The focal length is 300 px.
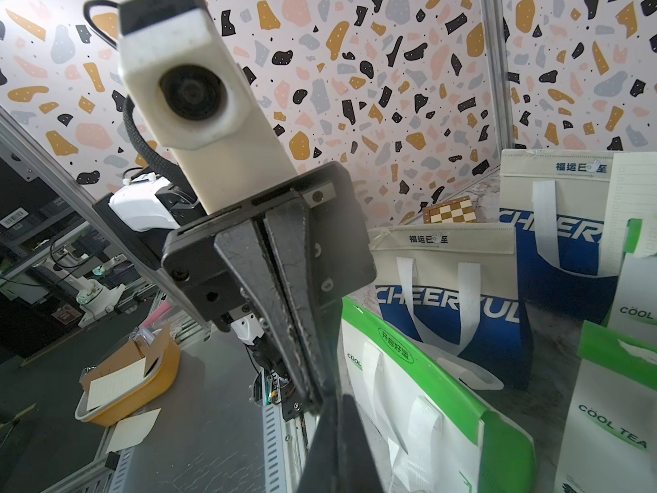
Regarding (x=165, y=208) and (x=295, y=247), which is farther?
(x=165, y=208)

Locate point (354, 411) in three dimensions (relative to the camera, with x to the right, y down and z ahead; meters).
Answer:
(0.007, 0.043, 0.085)

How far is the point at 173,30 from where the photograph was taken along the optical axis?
0.091m

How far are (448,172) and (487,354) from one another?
0.613 metres

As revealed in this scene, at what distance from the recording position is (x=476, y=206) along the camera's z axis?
2.458 ft

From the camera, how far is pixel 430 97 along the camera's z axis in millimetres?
762

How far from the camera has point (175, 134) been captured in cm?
10.4

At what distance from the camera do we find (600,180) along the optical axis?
341mm

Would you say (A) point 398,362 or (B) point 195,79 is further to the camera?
(A) point 398,362

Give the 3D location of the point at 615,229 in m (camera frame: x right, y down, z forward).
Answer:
(0.336, -0.019, 0.336)

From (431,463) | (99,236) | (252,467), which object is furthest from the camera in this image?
(99,236)

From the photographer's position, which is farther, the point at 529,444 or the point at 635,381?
the point at 529,444

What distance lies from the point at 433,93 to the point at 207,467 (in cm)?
93.1

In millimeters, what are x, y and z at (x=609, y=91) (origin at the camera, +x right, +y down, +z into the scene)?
(535, -274, 542)

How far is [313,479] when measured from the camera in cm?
6.4

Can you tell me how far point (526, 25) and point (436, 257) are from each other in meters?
0.605

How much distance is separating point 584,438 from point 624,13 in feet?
2.003

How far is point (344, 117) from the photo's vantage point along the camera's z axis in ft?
2.447

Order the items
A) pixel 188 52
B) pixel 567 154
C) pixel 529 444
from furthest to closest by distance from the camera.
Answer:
pixel 567 154, pixel 529 444, pixel 188 52

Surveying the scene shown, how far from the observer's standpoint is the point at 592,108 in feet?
1.921

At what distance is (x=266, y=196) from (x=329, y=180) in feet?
0.110

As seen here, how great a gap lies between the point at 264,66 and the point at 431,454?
2.345 ft

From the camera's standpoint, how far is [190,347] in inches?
34.64
